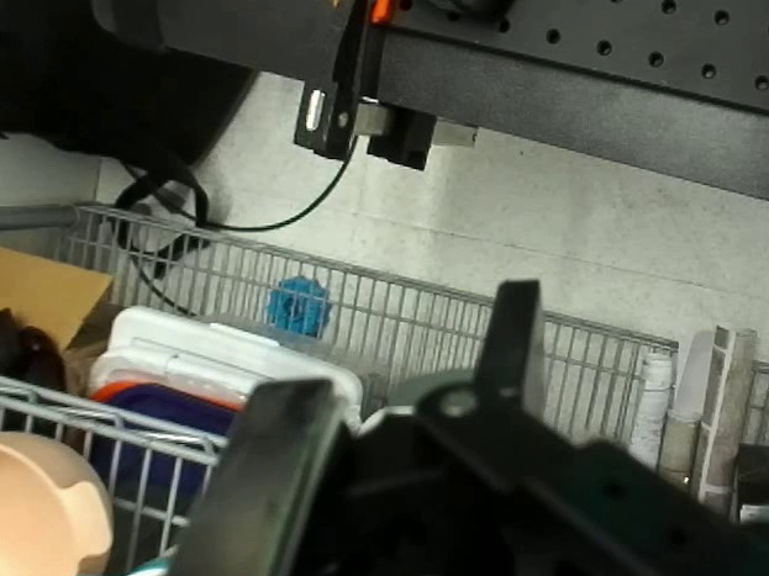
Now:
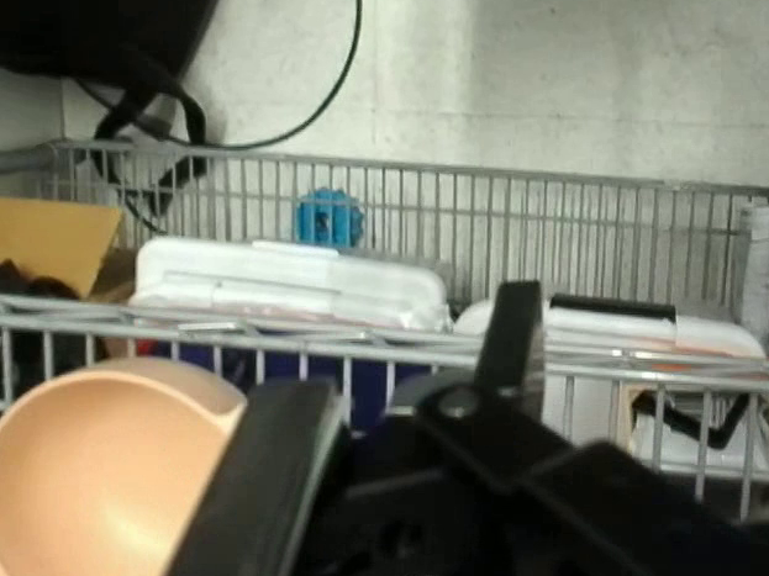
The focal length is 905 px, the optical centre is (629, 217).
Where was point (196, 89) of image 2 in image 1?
[209, 175]
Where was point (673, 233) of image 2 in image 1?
[583, 370]
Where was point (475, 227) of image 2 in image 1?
[416, 335]
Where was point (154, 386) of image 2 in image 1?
[25, 461]
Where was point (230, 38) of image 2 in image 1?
[246, 136]
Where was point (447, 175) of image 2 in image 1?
[398, 286]
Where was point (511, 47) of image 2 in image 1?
[481, 179]
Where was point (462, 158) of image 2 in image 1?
[422, 270]
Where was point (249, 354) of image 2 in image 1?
[112, 442]
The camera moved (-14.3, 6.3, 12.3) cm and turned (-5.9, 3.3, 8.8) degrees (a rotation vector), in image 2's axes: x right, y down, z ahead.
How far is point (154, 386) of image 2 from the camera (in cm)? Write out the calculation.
Same point in image 1: (25, 461)
Lens distortion: small
With the camera's turn undone = (25, 461) rotated by (5.9, -3.3, -8.8) degrees = (4, 465)
Disparity in x = 4 - 154 = -150 px
Pixels from centre = 4 - 629 = -625 px
Depth = (focal length × move right - pixels from centre × move ahead) / disparity = (905 × (-14.3) - (-625) × 12.3) / (-150) = (-12941.5 - (-7687.5)) / (-150) = -5254 / (-150) = 35.0 cm
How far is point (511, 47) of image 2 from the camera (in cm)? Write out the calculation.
Same point in image 1: (481, 179)
Lens distortion: small
With the camera's turn undone = (481, 179) rotated by (5.9, -3.3, -8.8) degrees = (414, 112)
Disparity in x = 414 - 511 = -97 px
Pixels from centre = 414 - 629 = -215 px
Depth = (focal length × move right - pixels from centre × move ahead) / disparity = (905 × (-14.3) - (-215) × 12.3) / (-97) = (-12941.5 - (-2644.5)) / (-97) = -10297 / (-97) = 106.2 cm
